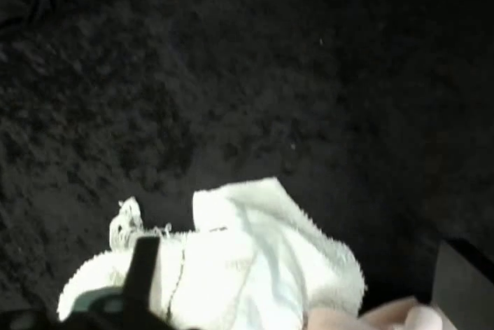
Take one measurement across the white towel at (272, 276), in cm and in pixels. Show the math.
Physical size ≈ 18.1 cm
Opposite edges: (110, 233), (361, 300)
Size in pixels = √((361 - 110)² + (300 - 233)²) = 260 px
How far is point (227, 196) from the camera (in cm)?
35.7
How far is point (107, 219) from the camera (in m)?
0.394
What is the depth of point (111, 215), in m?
0.392
